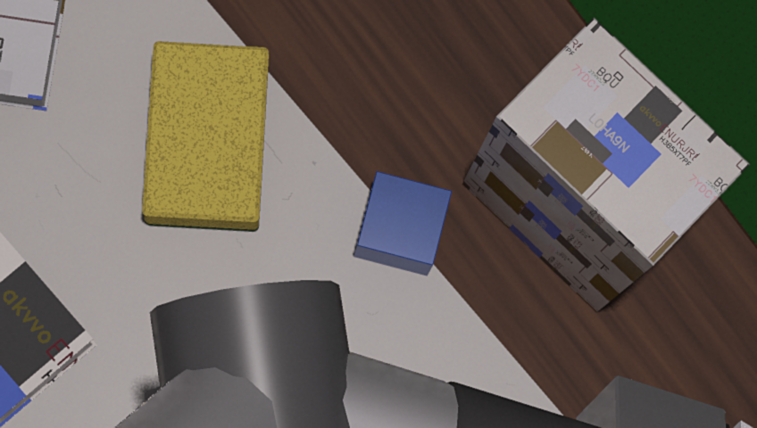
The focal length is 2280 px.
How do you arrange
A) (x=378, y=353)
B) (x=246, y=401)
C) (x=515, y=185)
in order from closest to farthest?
1. (x=246, y=401)
2. (x=515, y=185)
3. (x=378, y=353)

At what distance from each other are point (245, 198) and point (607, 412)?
0.28 meters

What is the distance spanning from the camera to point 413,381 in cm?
86.8

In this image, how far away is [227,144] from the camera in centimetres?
113.5

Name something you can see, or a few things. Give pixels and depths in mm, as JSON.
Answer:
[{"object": "box", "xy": [600, 167], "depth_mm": 1006}, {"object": "sponge", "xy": [205, 136], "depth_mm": 1135}]

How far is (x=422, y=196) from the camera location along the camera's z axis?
3.712ft

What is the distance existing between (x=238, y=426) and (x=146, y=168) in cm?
34.1

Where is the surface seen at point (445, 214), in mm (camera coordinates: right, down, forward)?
(33, 0, 1131)

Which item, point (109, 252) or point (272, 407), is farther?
point (109, 252)

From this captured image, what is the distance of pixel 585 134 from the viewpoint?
100.8cm

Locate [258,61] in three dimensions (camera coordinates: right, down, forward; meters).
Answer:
(-0.060, -0.076, 1.143)

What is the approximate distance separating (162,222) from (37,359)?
3.68 inches

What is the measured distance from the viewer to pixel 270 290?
2.738ft

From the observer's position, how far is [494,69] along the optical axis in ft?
3.89

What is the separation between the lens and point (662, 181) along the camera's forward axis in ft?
3.30

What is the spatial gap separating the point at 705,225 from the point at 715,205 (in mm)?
12

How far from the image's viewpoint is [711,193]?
1.01 meters

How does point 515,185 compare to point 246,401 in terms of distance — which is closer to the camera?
point 246,401
